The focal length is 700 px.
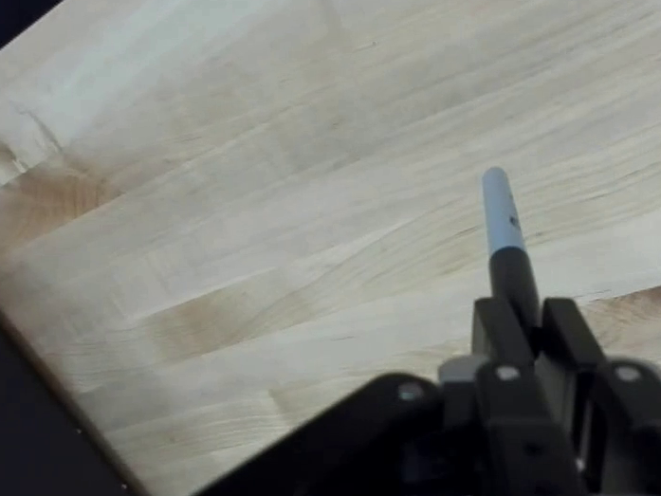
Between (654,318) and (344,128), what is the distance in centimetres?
19.9

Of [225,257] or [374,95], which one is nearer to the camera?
[374,95]

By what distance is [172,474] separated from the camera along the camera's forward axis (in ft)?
1.981

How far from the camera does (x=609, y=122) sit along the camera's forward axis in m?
0.328

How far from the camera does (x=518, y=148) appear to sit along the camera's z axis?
353 millimetres

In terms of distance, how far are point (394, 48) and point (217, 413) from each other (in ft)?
1.043

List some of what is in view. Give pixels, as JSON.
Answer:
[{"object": "pen", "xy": [504, 213]}]

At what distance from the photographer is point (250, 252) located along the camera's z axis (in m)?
0.456

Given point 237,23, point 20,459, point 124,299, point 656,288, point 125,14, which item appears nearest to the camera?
point 656,288

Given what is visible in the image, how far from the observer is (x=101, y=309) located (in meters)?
0.538

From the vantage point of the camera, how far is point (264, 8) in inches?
14.73

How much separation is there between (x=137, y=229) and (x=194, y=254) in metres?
0.044

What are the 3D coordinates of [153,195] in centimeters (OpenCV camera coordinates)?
(-11.3, -3.3, 46.5)

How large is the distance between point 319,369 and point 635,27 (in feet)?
0.953

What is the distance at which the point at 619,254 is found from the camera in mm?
355

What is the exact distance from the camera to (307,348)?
475mm

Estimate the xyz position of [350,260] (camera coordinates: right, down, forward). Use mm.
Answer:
(13, 8, 427)

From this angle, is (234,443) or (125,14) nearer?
(125,14)
